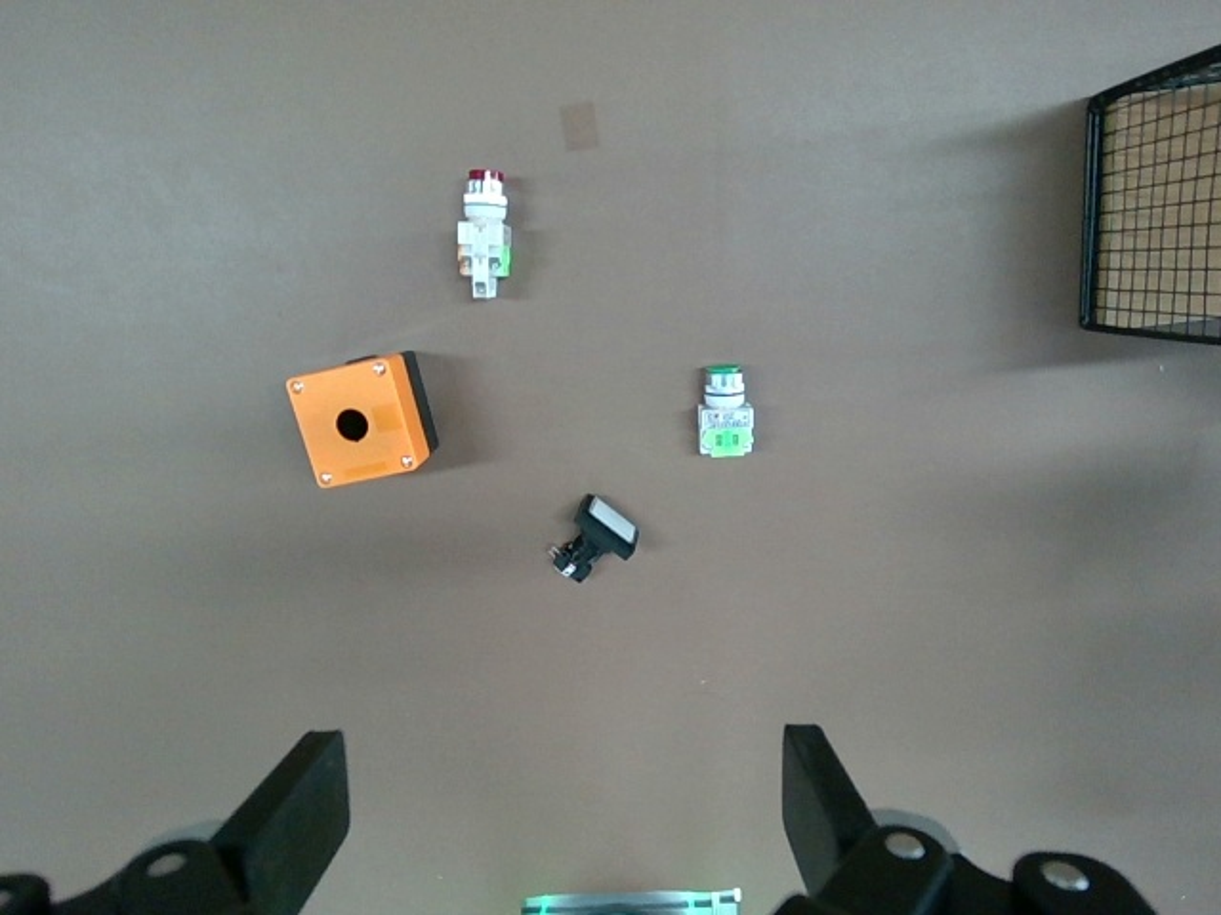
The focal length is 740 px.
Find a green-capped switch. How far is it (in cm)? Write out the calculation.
Location: (727, 418)
Edge pixels: (724, 365), (724, 456)
Size in the image = 456 - 365 = 91 px
True size ~ 6.5 cm
Depth = focal length * true size / size in the image = 740 * 6.5 / 91 = 52.9 cm
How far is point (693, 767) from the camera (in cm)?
63.0
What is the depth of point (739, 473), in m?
0.563
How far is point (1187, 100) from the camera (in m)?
0.487
